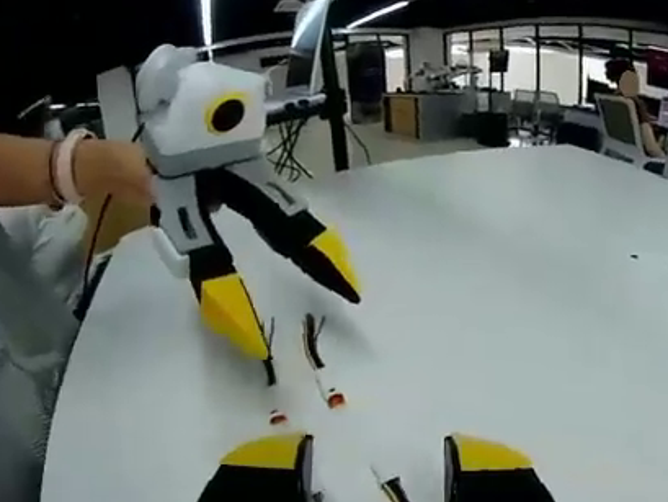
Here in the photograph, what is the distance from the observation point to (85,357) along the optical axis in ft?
0.835

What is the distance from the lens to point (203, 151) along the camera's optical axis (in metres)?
0.201

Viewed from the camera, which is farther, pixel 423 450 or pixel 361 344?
pixel 361 344

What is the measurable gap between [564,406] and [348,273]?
0.504 feet

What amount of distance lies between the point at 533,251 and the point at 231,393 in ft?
1.030

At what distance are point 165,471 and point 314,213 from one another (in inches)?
14.94

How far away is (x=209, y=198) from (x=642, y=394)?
32.3cm

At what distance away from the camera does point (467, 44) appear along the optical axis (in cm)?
505.4

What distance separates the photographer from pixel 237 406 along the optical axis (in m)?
0.197

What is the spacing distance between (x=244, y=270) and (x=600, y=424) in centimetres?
34.0

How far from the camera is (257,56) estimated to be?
4.998 meters

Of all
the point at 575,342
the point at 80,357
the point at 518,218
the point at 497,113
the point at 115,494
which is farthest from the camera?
the point at 497,113

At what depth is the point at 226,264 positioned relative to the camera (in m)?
0.185

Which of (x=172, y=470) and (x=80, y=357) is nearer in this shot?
(x=172, y=470)

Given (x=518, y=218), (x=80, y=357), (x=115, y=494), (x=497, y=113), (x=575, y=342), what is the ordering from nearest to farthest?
(x=115, y=494)
(x=575, y=342)
(x=80, y=357)
(x=518, y=218)
(x=497, y=113)

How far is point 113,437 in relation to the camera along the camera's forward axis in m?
0.176

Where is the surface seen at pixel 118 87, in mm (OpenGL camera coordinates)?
(-3387, 2602, -4160)

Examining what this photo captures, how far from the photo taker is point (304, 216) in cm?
21.4

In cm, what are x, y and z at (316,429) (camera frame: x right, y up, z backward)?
(-1.2, -10.0, -17.6)

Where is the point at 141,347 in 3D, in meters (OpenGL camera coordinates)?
(-0.172, -0.079, -0.261)

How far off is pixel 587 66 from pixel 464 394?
5.698 metres

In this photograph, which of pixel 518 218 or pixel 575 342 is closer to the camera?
pixel 575 342

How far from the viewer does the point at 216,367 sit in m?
0.232
